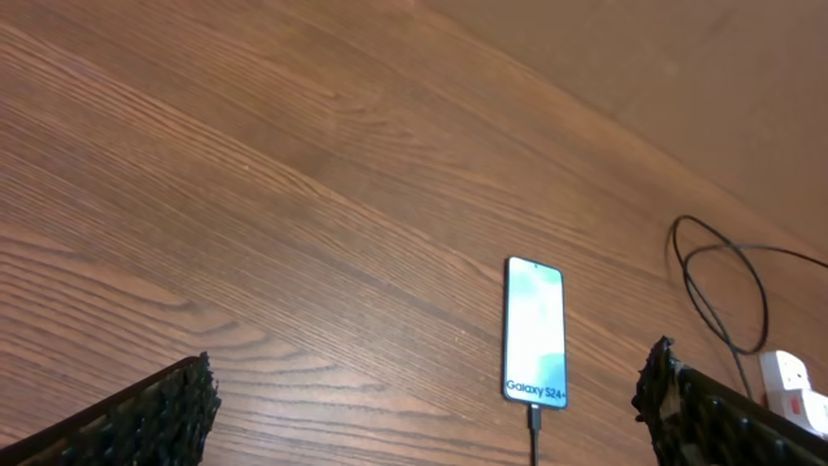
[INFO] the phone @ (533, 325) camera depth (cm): 45.7
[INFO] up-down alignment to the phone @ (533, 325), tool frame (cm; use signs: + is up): -21.9
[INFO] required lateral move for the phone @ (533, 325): right
